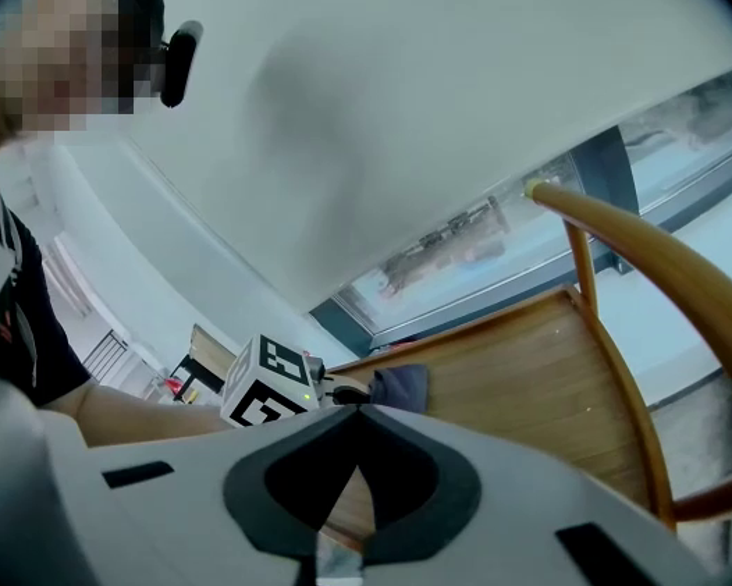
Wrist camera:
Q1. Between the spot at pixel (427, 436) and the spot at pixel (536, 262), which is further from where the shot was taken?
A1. the spot at pixel (536, 262)

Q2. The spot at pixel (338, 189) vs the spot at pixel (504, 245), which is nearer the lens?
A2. the spot at pixel (338, 189)

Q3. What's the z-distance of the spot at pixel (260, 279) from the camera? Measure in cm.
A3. 66.6 centimetres

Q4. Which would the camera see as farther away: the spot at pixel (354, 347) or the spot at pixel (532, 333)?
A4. the spot at pixel (354, 347)

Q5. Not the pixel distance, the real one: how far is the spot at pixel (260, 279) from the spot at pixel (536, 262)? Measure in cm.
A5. 88.1 centimetres

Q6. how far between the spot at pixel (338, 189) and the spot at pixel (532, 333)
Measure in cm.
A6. 42.0 centimetres

